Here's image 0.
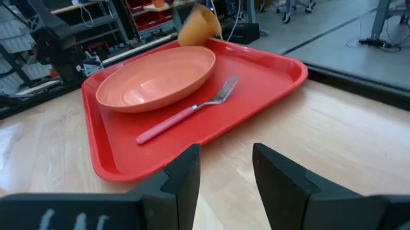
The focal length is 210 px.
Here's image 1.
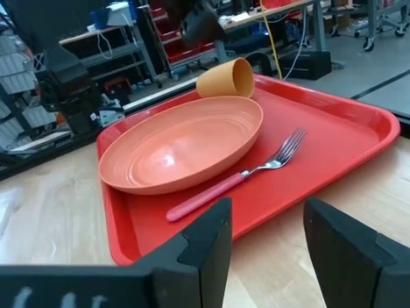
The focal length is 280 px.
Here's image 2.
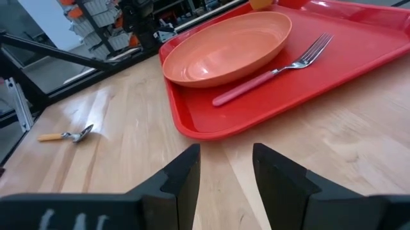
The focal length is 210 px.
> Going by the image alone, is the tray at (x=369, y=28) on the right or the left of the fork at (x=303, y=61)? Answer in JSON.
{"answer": "right"}
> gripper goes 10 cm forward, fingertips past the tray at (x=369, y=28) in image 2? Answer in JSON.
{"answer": false}
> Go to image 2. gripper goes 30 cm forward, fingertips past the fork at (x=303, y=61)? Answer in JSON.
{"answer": true}
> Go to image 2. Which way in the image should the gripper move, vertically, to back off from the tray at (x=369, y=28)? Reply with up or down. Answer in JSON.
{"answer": "down"}
